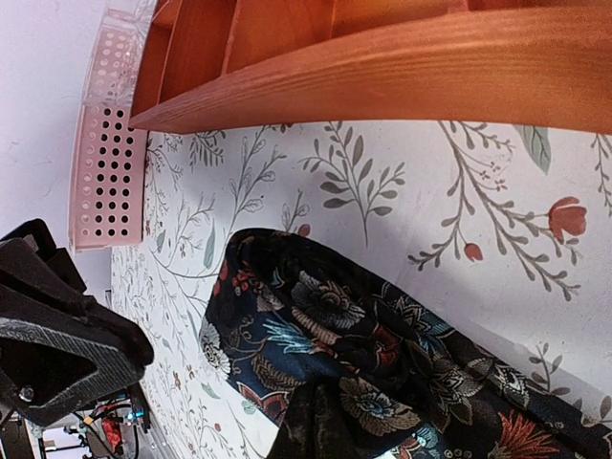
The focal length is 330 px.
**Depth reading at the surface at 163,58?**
22.5 cm

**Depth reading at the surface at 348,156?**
12.6 cm

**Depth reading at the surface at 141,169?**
33.8 cm

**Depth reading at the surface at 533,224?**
7.6 cm

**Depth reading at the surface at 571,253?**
6.7 cm

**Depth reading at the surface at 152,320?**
32.5 cm

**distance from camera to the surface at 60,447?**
218.4 cm

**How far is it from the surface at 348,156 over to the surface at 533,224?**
7.4 cm

